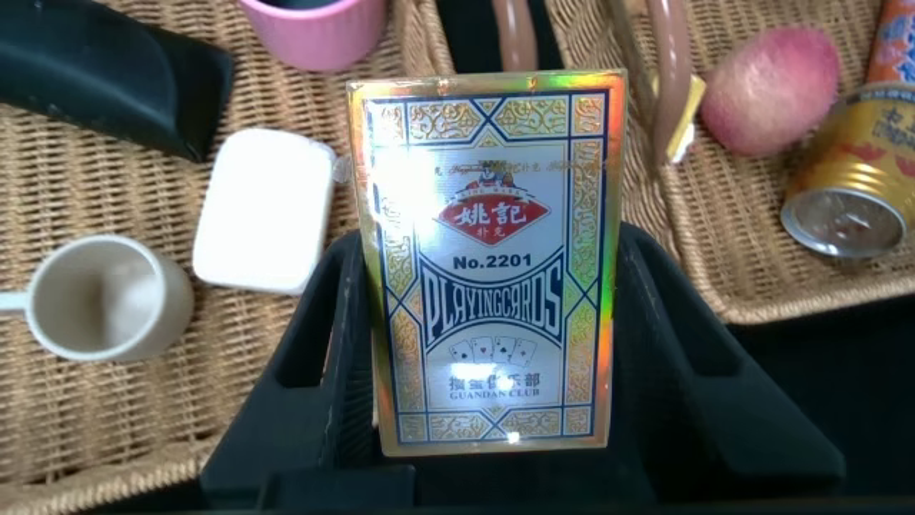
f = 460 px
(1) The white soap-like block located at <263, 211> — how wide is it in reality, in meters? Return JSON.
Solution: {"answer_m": 0.060}
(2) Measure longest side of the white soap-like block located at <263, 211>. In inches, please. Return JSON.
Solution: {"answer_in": 3.3}
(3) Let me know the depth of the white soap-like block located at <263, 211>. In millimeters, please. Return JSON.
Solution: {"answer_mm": 231}
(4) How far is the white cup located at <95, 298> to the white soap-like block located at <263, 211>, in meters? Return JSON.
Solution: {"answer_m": 0.095}
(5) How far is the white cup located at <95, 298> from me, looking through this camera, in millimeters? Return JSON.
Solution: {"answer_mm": 229}
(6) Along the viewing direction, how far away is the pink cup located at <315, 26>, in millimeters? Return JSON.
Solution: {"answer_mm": 239}
